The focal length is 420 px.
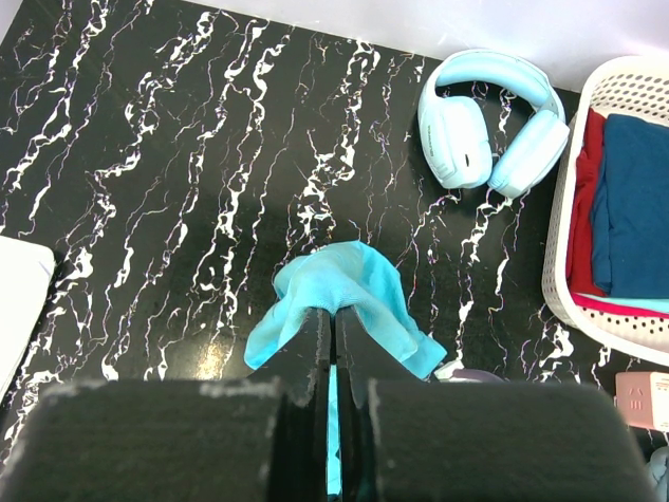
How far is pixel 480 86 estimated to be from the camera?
58.2cm

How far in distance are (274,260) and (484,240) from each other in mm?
270

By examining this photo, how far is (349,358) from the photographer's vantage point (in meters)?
0.091

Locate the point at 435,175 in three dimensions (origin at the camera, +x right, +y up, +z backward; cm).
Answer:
(12.9, 9.5, -52.6)

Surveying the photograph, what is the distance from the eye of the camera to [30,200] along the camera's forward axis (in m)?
0.540

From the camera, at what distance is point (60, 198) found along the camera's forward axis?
541 millimetres

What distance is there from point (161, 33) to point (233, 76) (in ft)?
0.427

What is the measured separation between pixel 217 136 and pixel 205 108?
1.87 inches

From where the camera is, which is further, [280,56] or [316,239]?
[280,56]

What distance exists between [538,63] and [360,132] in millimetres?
255

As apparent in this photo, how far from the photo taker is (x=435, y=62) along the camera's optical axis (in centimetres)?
59.1

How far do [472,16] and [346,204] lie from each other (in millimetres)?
279

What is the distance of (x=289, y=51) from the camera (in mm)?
593

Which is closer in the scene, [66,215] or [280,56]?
[66,215]

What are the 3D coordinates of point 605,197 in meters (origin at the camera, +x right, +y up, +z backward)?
(0.314, 0.063, -0.474)

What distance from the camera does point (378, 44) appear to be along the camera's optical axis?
596 mm

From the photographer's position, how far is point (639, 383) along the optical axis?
45.0 centimetres

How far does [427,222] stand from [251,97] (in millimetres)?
297

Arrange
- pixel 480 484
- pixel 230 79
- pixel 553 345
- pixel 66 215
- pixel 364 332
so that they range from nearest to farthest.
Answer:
1. pixel 480 484
2. pixel 364 332
3. pixel 553 345
4. pixel 66 215
5. pixel 230 79

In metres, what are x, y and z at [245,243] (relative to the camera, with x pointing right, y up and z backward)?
(-0.113, 0.009, -0.529)

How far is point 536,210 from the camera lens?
0.540 metres

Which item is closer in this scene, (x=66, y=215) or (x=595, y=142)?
(x=595, y=142)

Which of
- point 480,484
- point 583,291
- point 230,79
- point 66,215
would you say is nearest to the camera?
point 480,484
